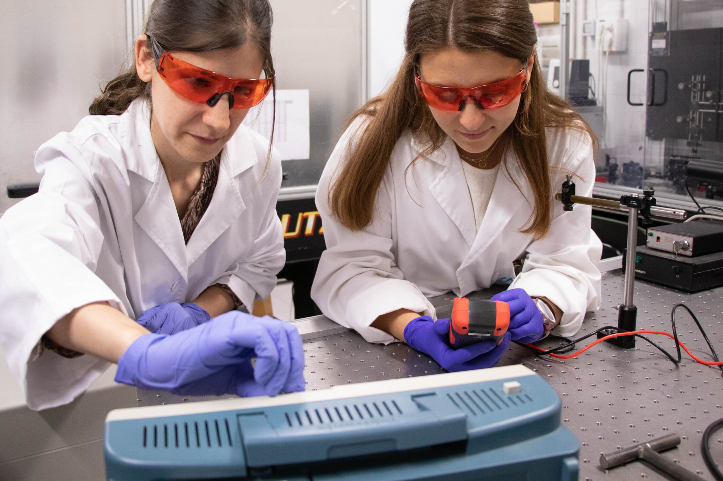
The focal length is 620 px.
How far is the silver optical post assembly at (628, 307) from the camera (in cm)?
106.8
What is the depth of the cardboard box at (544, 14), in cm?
432.8
